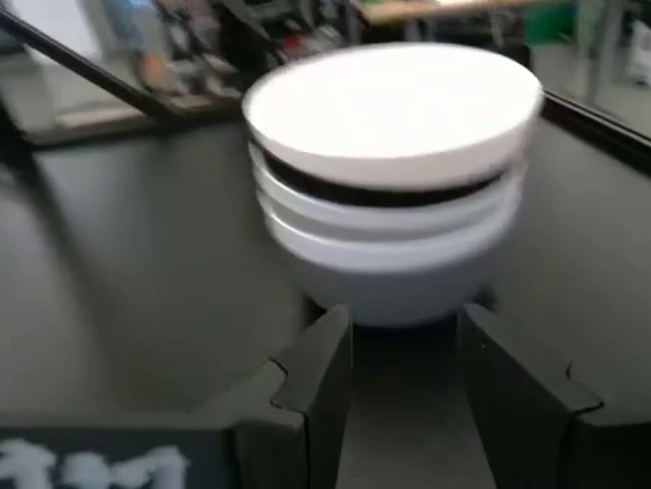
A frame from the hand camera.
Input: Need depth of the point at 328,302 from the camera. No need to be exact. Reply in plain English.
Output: The z-distance from the camera to the point at 328,302 is 26cm.
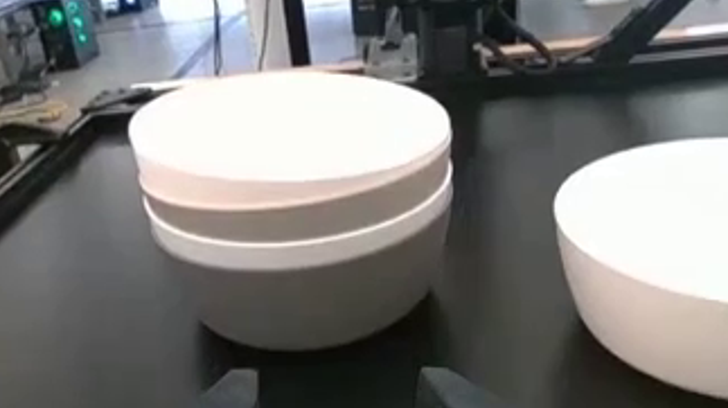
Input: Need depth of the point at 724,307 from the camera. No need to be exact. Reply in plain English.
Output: The z-distance from the camera to the point at 724,307 is 27cm.
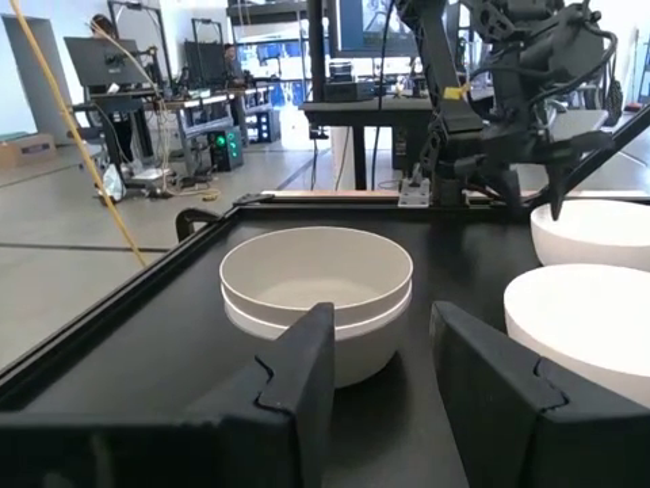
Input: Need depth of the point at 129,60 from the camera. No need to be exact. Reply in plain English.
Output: The z-distance from the camera to the point at 129,60 is 419cm.
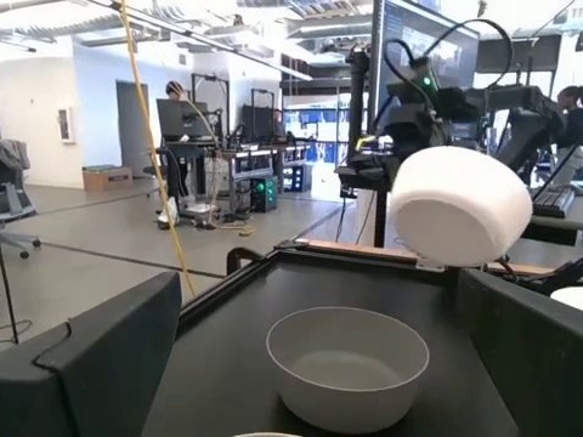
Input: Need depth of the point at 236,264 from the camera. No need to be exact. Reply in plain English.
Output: The z-distance from the camera to the point at 236,264 is 80cm.
